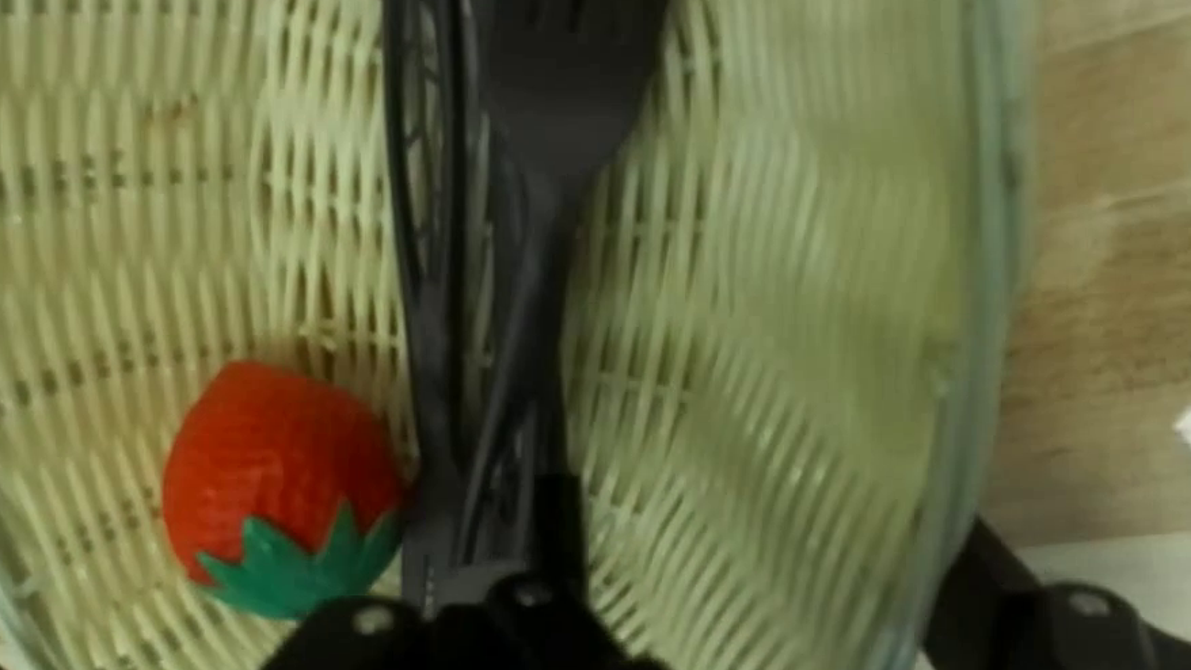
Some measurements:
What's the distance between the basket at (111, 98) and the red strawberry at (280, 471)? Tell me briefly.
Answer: Just about 7.0 cm.
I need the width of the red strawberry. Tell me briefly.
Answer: 4.1 cm
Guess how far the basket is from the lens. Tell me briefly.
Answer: The depth is 16.9 cm.
